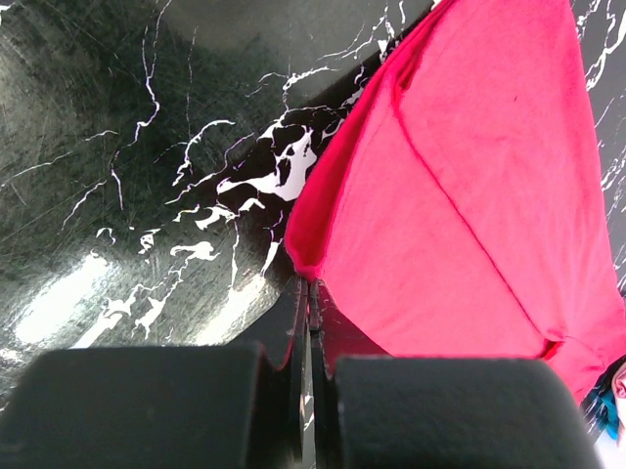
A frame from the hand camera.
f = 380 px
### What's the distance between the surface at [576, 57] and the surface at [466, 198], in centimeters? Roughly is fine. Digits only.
14

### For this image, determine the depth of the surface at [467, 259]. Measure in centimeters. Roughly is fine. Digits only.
31

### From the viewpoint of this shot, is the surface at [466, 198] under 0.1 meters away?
nope

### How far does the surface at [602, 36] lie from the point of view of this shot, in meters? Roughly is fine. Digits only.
0.31

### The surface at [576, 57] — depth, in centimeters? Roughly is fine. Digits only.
29

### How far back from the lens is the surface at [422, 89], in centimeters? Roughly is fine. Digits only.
23

